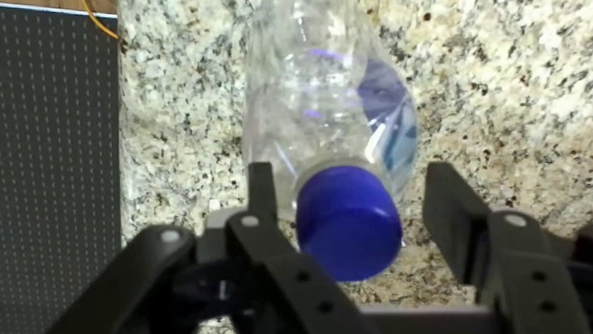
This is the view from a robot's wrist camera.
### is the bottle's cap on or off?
the cap is on the bottle.

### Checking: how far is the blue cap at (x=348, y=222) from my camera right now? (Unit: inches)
Its depth is about 5.6 inches.

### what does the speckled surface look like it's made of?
granite or similar speckled stone

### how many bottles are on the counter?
there's just one bottle.

